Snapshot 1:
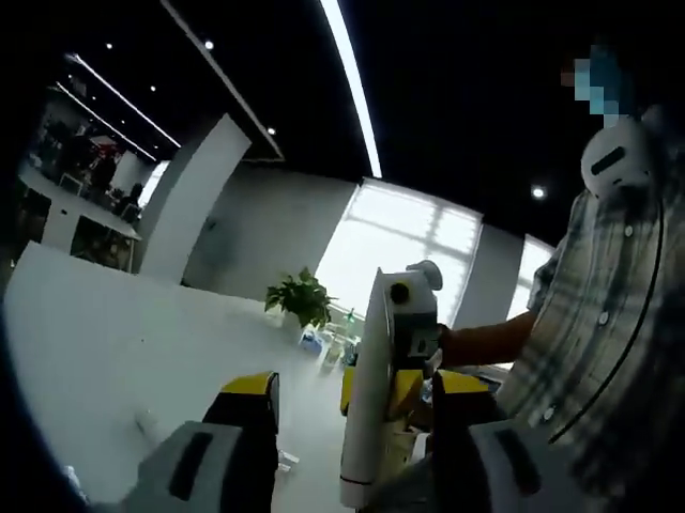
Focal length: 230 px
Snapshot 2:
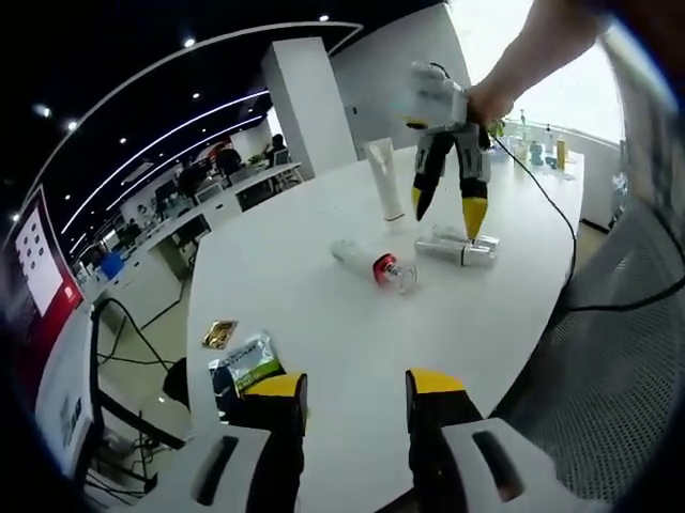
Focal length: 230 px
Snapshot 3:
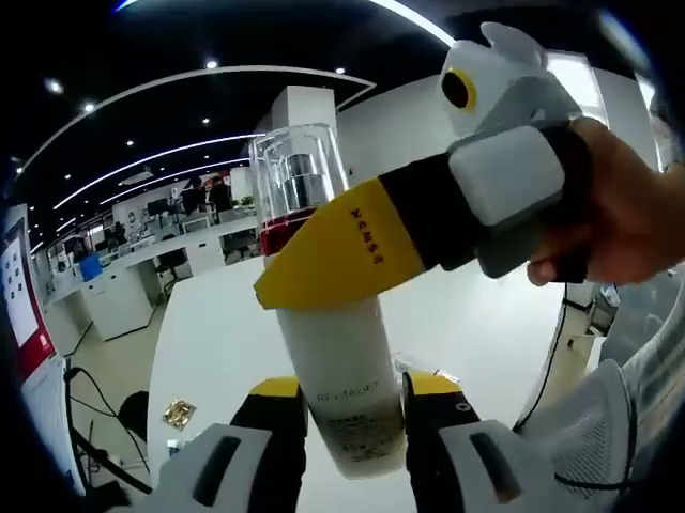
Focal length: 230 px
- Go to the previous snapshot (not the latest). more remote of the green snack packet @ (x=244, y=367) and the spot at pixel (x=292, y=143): spot at pixel (x=292, y=143)
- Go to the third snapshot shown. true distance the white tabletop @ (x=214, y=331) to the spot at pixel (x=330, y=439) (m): 0.55
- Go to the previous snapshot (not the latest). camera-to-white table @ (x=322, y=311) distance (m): 0.32
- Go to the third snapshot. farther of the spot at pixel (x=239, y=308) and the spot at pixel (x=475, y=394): spot at pixel (x=239, y=308)
